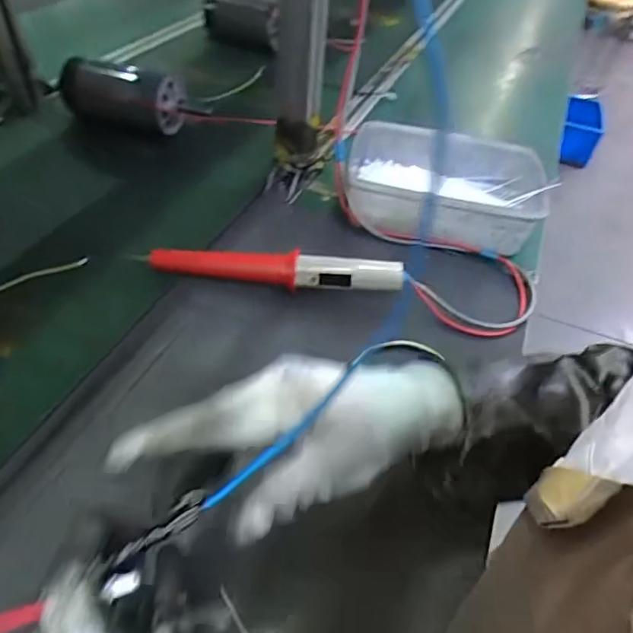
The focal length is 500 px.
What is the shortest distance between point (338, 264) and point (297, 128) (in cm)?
19.9

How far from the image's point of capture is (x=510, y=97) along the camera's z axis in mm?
2160

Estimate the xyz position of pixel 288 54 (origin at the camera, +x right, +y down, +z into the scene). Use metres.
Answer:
(-0.057, -0.535, 1.030)

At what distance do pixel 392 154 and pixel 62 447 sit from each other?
0.511m

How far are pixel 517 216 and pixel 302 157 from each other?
0.261 m

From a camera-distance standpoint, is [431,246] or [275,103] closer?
[431,246]

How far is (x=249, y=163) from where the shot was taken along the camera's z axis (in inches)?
26.54

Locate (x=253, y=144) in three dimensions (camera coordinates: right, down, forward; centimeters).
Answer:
(-8.7, -24.0, 70.4)

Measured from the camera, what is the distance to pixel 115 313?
0.486 m

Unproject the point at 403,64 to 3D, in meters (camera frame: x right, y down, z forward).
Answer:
(0.172, -0.498, 0.997)

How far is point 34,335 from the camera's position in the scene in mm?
456

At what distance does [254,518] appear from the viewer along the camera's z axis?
0.249 meters

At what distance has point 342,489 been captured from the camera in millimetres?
256

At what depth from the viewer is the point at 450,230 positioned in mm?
563

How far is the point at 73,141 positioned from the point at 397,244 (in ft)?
1.510

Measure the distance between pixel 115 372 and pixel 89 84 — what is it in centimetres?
48.9

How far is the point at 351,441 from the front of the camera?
0.258 metres

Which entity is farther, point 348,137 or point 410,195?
point 348,137

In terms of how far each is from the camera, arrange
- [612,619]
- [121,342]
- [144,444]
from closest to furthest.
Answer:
[612,619] → [144,444] → [121,342]

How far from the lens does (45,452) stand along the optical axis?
1.226ft

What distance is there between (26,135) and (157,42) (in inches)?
19.56

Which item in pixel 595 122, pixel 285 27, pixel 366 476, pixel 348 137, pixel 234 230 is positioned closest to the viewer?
pixel 366 476

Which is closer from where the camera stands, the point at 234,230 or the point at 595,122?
the point at 234,230
